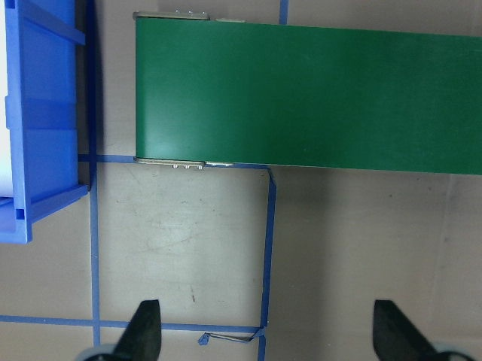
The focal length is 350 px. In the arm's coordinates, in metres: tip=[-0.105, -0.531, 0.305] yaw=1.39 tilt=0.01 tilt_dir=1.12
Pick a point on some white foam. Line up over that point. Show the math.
White foam: pixel (4, 169)
Spot straight below the gripper: (251, 197)
Error right in the picture ≈ -0.310 m
Error up in the picture ≈ 0.047 m
Picture right, in the arm's axes = (cos(yaw), sin(yaw)) = (cos(1.39), sin(1.39)) = (0.180, 0.984)
Picture up, in the arm's axes = (-sin(yaw), cos(yaw)) = (-0.984, 0.180)
Move = error right · picture right + error up · picture up = -0.310 · (0.180, 0.984) + 0.047 · (-0.984, 0.180) = (-0.102, -0.297) m
Target = tip + move = (-0.105, -0.531) + (-0.102, -0.297) = (-0.207, -0.828) m
Distance to move = √((-0.102)² + (-0.297)²) = 0.314 m
Lined up to begin with (within 0.02 m)? 0.314 ≥ 0.02, so no
